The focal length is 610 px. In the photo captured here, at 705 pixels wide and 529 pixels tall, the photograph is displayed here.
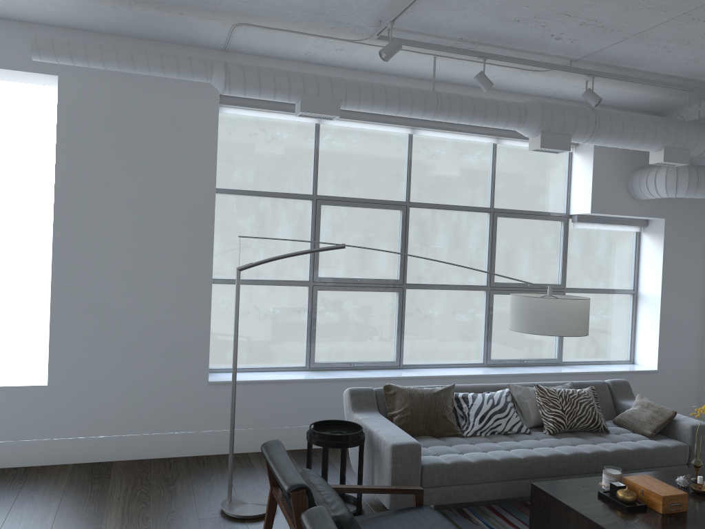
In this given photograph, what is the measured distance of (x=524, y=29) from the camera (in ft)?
13.6

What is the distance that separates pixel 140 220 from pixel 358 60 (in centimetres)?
215

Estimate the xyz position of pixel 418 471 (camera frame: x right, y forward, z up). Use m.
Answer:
(0.40, 3.68, -1.25)

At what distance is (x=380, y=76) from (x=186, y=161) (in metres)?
1.81

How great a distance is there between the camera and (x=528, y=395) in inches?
184

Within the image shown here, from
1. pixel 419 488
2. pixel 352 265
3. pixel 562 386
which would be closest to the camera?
pixel 419 488

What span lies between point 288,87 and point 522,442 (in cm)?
298

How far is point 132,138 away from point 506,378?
12.8 ft

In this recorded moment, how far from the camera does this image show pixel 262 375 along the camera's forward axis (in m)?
5.21

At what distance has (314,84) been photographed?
436 centimetres

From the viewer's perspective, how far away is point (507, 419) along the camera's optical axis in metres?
4.43

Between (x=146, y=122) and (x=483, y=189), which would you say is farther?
(x=483, y=189)

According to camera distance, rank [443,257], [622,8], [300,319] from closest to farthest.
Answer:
[622,8] < [300,319] < [443,257]

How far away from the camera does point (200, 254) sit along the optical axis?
4.83 metres

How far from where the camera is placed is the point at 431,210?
2374 cm

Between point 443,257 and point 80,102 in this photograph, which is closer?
point 80,102

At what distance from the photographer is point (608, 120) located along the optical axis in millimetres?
5141

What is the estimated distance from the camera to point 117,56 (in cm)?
398

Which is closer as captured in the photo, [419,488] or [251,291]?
[419,488]

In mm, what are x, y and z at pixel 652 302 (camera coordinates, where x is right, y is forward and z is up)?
(3160, 6435, -395)

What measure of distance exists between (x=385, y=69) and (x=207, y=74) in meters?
1.63

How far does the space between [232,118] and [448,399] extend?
628 inches

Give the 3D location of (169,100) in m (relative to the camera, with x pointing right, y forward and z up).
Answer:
(-1.42, 4.73, 1.27)
